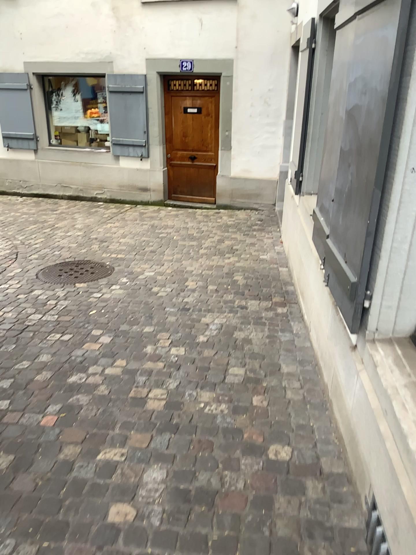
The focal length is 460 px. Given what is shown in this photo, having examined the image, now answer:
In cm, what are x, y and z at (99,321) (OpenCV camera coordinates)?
(-80, 37, 343)

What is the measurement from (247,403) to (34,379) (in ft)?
4.00

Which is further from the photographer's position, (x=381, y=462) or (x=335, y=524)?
(x=335, y=524)

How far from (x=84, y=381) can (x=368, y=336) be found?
158 centimetres

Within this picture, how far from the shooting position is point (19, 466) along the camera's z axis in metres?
1.97

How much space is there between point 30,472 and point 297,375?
147cm

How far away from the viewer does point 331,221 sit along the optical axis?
221 cm

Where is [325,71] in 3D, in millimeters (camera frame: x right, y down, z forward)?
(962, -1630, 3760)

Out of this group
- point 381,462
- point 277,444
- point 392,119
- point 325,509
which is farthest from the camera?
point 277,444

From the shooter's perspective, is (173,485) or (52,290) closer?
(173,485)

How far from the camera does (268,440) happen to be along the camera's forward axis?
2090 millimetres

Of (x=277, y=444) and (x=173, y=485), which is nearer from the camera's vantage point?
(x=173, y=485)

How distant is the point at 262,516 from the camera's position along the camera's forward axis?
1684 millimetres

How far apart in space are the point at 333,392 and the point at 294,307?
139 cm

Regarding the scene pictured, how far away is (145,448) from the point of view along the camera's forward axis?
2051 mm

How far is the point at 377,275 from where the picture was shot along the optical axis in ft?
5.72

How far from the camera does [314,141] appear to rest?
4121 mm

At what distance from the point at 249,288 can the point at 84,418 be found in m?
2.06

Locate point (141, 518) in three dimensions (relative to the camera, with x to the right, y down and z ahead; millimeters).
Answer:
(-243, 903, 1687)

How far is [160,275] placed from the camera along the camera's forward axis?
4.38 metres

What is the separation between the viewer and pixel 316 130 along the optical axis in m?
4.05

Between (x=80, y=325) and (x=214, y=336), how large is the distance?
39.2 inches

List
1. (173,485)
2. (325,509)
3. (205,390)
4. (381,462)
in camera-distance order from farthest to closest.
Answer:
1. (205,390)
2. (173,485)
3. (325,509)
4. (381,462)
